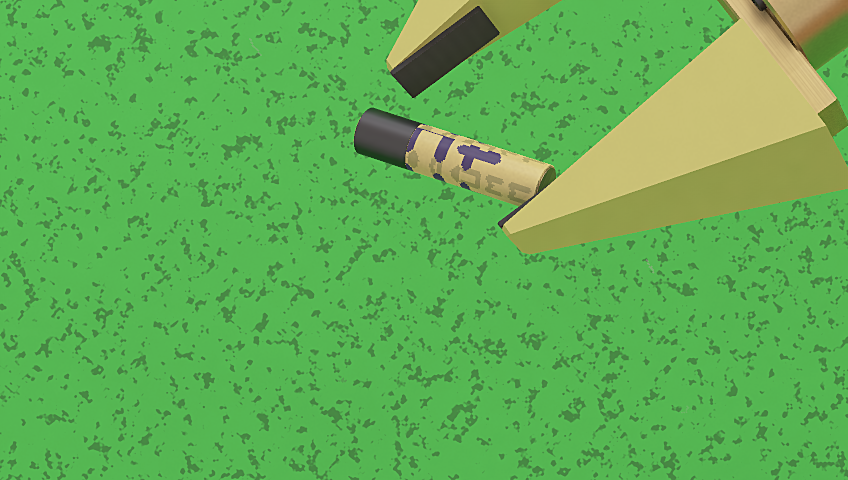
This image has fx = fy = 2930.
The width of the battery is 10 millimetres.
